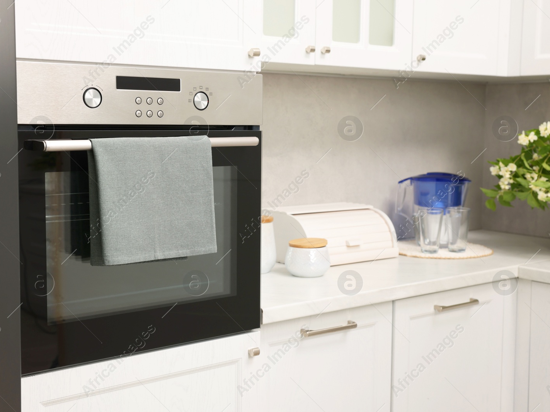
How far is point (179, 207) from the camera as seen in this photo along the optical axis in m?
1.10

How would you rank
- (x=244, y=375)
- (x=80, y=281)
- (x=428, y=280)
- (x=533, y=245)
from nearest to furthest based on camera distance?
(x=80, y=281) < (x=244, y=375) < (x=428, y=280) < (x=533, y=245)

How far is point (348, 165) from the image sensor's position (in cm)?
207

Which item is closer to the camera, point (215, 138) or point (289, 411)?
point (215, 138)

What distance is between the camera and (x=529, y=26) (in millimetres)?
1896

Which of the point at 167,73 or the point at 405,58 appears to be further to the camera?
the point at 405,58

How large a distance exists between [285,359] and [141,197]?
0.56 metres

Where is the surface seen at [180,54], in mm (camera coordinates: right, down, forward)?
(-191, -308, 1135)

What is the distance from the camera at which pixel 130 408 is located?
3.69ft

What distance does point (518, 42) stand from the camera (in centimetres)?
192

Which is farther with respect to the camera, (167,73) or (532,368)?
(532,368)

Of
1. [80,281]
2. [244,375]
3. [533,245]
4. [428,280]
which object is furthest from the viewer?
[533,245]

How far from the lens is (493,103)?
242 cm

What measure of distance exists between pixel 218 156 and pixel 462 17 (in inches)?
43.3

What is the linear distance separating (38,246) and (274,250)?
0.79 meters

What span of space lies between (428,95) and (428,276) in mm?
892

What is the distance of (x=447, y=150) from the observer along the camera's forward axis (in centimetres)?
234

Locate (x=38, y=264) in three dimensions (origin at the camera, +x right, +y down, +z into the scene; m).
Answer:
(-0.43, 0.11, 1.01)

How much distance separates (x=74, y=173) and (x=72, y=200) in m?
0.05

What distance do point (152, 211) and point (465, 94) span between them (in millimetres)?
1728

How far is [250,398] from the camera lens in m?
1.27

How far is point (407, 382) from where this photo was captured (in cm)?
158

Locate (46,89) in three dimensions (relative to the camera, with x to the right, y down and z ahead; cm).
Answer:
(-41, -21, 100)
